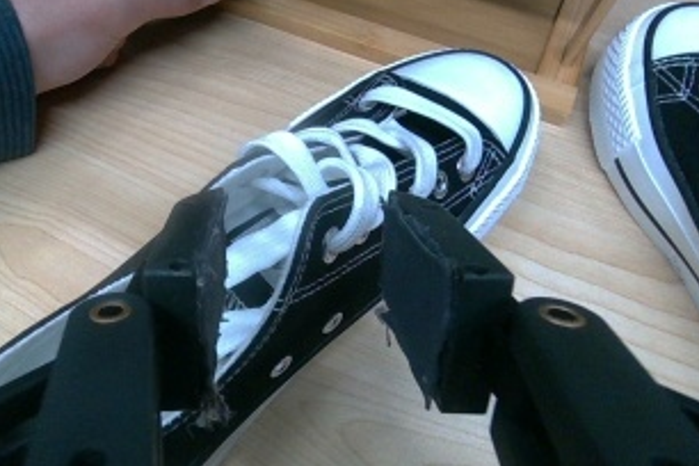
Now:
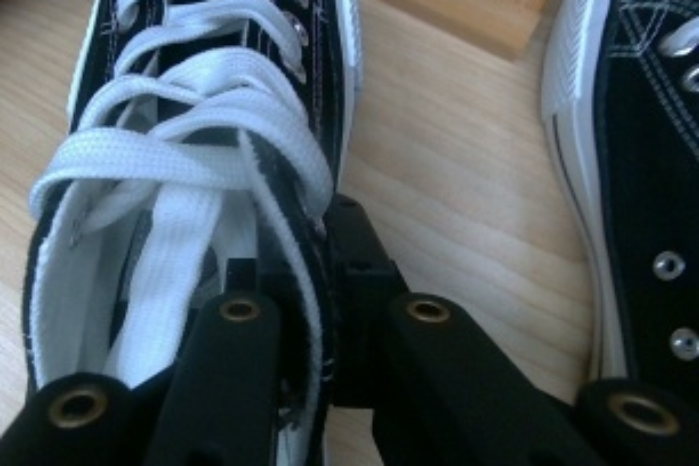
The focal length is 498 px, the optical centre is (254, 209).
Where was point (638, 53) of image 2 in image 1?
[683, 98]
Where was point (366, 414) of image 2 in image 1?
hidden
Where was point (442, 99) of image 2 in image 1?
hidden
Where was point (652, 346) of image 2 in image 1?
out of view
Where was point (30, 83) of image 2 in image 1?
[135, 151]
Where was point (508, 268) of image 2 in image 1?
[612, 291]
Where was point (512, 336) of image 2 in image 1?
[638, 354]
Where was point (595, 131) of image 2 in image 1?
[665, 160]
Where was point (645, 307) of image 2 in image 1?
out of view
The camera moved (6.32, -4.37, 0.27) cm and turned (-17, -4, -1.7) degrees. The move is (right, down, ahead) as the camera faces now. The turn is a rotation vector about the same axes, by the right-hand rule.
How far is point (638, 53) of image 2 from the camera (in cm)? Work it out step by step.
Same point in image 1: (683, 98)
Lens distortion: small
With the camera's turn undone = (683, 98) rotated by (17, 4, 1.7) degrees = (814, -72)
Disparity in x = 814 - 638 = 176 px
Pixels from centre = 814 - 254 = 560 px
Depth = (focal length * move right - pixels from centre * move ahead) / disparity = (498 * 6.32 - 560 * 0.27) / 176 = (3147.36 - 151.2) / 176 = 2996.16 / 176 = 17.0 cm
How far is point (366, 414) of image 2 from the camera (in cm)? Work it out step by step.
Same point in image 1: hidden, so can't triangulate
Depth by eye ~ 18.1 cm
